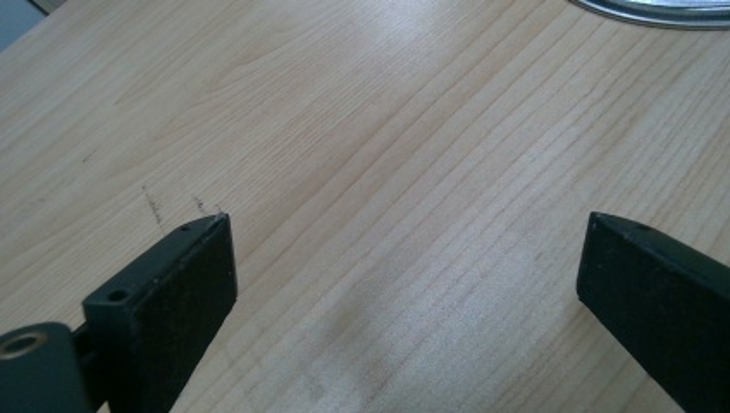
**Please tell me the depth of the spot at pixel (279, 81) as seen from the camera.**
I'd say 20.0 centimeters.

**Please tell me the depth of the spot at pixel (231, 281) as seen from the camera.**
I'd say 9.8 centimeters.

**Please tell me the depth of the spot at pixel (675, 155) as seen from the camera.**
I'd say 12.5 centimeters.

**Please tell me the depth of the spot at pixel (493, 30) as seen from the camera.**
I'd say 17.1 centimeters.

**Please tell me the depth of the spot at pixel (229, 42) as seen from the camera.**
I'd say 22.9 centimeters.

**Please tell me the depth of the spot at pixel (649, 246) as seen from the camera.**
I'd say 6.6 centimeters.

